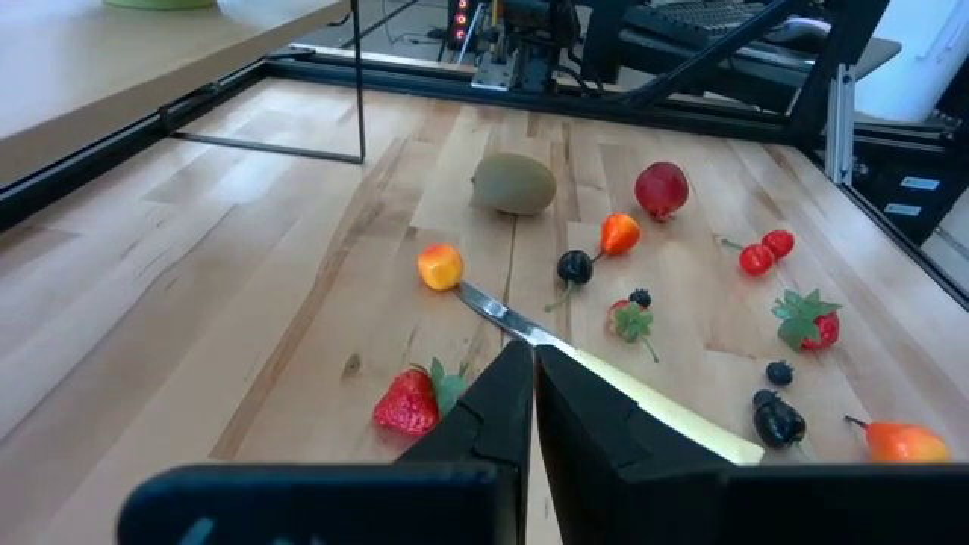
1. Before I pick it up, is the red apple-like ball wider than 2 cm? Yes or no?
yes
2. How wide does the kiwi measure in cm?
5.1
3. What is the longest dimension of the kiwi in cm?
7.2
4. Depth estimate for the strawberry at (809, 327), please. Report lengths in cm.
31.9
